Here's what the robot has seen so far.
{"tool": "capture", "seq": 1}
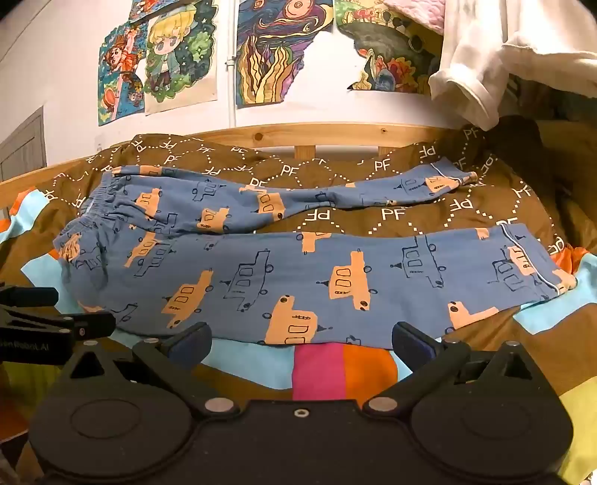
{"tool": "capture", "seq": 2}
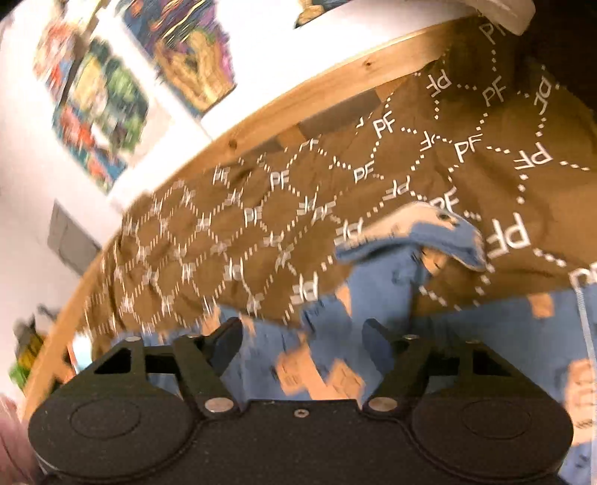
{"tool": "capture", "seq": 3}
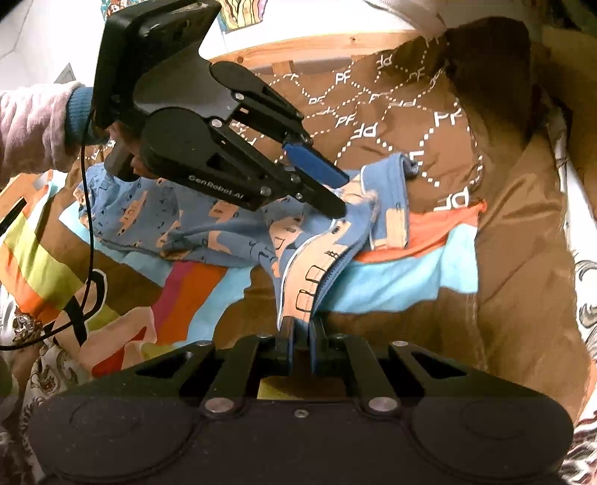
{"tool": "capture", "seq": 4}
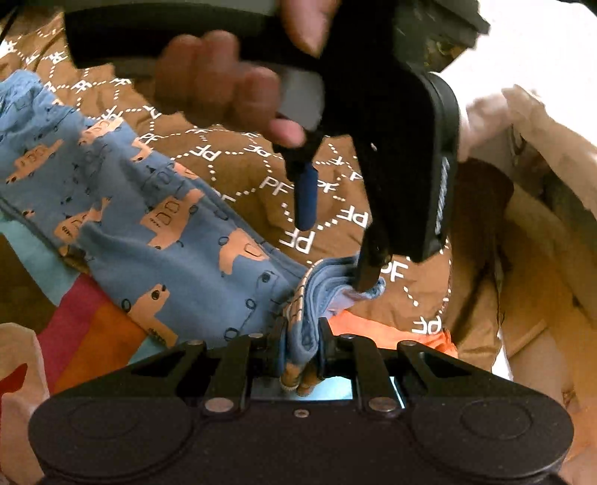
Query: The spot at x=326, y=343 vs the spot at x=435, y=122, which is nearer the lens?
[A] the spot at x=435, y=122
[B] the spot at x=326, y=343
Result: A
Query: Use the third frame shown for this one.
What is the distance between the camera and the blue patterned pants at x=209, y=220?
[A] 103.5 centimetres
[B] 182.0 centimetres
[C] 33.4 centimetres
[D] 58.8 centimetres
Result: C
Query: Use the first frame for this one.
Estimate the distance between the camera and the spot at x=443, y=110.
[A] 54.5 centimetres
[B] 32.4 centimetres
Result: A
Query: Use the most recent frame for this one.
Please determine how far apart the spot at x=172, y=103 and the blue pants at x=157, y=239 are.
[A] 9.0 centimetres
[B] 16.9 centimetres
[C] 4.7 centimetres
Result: B
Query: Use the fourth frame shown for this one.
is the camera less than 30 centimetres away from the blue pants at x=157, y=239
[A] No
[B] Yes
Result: B
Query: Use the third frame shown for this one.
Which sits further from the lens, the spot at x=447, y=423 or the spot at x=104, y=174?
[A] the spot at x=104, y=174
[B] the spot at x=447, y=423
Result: A
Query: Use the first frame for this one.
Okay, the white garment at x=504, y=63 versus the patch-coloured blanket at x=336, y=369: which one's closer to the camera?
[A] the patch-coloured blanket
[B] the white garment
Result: A
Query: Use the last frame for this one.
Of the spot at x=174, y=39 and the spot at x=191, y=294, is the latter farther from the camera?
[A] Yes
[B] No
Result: A
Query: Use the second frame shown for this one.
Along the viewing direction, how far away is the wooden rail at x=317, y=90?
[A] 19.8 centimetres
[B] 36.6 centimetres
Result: B
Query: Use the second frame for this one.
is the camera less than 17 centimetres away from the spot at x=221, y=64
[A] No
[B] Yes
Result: A
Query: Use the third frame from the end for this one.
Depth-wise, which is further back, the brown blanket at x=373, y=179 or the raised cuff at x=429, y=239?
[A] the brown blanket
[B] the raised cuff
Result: A
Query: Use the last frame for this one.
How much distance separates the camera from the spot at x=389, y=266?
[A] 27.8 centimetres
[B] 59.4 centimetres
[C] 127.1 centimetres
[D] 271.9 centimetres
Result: A
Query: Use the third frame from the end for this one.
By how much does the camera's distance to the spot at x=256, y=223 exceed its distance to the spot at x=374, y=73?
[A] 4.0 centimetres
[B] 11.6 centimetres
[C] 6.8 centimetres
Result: B
